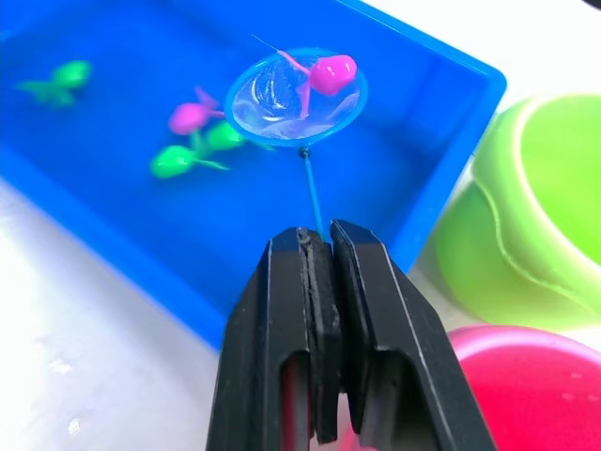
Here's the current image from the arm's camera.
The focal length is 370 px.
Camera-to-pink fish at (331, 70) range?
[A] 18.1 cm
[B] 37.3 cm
A
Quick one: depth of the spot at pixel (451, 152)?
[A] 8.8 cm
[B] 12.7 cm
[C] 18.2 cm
C
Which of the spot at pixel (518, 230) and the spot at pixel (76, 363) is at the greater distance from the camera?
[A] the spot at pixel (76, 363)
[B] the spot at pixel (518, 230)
A
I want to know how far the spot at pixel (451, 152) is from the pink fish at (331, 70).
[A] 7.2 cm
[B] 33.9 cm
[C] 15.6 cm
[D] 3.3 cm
A
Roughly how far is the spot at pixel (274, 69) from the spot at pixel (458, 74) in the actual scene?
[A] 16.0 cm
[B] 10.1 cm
B
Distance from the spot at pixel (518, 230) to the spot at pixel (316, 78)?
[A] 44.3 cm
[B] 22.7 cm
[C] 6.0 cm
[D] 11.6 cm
D
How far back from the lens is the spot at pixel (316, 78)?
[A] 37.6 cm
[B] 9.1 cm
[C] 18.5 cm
C
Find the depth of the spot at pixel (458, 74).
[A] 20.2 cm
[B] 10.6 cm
A
